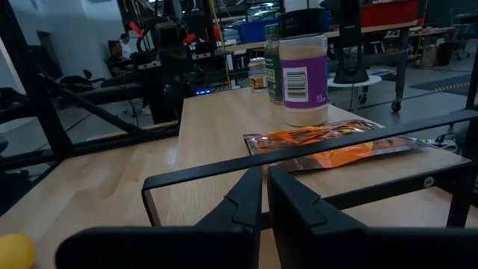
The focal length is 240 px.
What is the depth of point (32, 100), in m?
0.630
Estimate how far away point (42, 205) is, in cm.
46.8
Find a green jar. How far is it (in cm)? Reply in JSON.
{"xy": [271, 48], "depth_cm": 32.9}
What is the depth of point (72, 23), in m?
5.072
